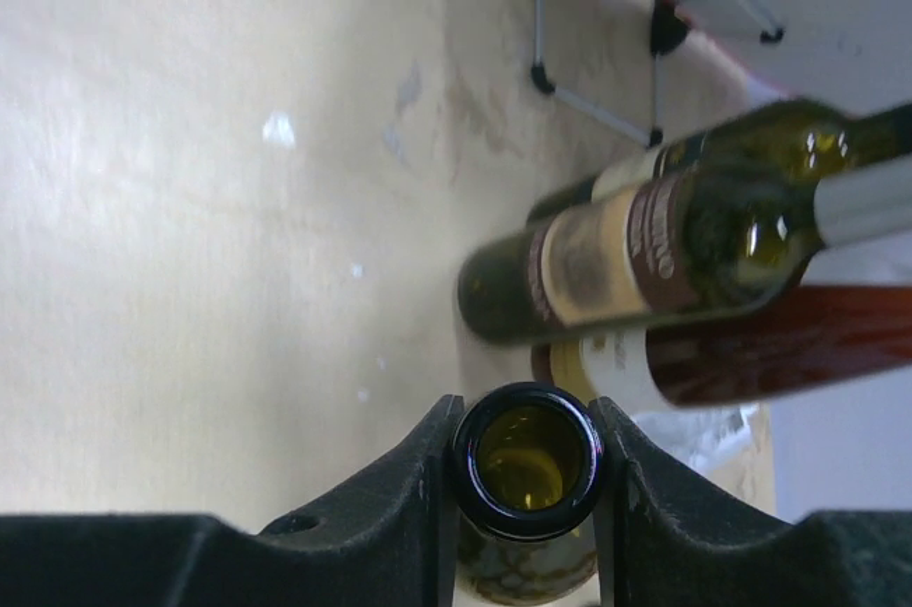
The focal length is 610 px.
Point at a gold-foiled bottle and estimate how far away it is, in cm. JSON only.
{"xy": [525, 451], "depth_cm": 13.2}
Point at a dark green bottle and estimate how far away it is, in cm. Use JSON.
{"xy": [796, 133], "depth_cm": 30.6}
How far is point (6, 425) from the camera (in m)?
0.241
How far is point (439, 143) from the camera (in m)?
0.397
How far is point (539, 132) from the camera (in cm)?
46.0
